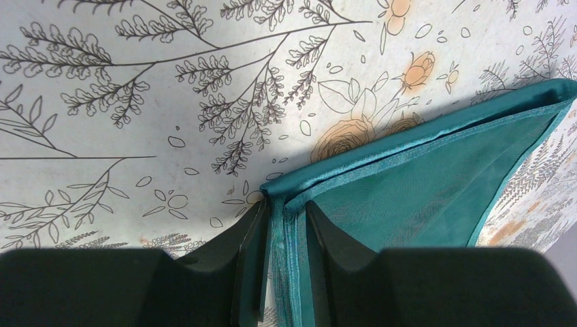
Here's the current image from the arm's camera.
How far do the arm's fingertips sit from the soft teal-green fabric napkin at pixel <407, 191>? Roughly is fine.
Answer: 0.10 m.
